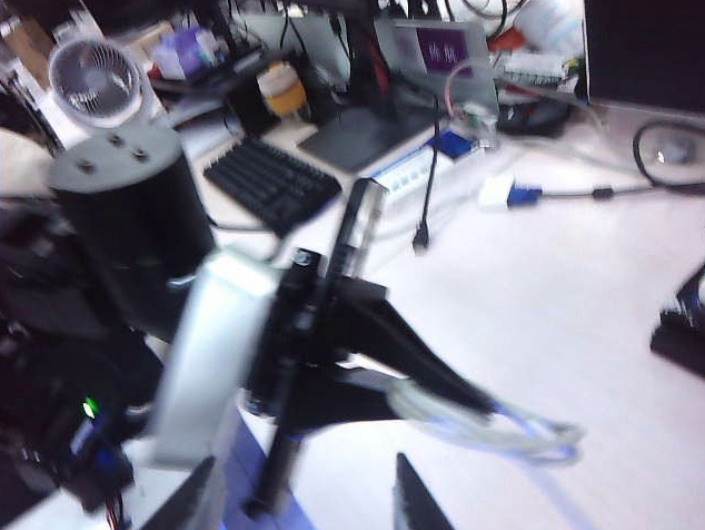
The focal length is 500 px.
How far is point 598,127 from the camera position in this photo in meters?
0.719

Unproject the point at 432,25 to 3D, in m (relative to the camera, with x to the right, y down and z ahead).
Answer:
(0.128, -0.387, 0.816)

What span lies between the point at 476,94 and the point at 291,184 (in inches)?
13.44

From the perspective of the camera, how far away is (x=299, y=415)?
0.722ft

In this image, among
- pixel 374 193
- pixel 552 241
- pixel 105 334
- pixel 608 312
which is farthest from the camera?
pixel 552 241

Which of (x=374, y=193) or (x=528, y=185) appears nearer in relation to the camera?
(x=374, y=193)

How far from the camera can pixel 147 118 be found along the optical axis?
1.305 meters

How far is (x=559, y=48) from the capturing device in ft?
2.554

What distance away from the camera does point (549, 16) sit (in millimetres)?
777

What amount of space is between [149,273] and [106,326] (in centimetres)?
5.6

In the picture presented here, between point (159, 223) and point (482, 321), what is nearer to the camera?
point (159, 223)

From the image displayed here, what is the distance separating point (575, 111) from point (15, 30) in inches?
97.48

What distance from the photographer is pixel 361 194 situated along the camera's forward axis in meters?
0.244

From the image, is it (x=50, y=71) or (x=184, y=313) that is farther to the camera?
(x=50, y=71)

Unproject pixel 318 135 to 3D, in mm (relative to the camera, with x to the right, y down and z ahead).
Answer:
(-68, -261, 1020)

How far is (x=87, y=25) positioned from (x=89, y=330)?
2305 millimetres

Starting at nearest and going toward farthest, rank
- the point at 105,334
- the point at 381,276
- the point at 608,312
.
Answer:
the point at 105,334
the point at 608,312
the point at 381,276

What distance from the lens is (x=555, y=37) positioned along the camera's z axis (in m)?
0.781

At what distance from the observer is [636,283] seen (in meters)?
0.509

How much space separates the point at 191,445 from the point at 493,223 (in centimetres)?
55.6

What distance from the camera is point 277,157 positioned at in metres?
0.955

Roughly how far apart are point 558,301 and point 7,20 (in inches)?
107.37

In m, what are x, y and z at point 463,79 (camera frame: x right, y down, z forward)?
(0.183, -0.307, 0.836)
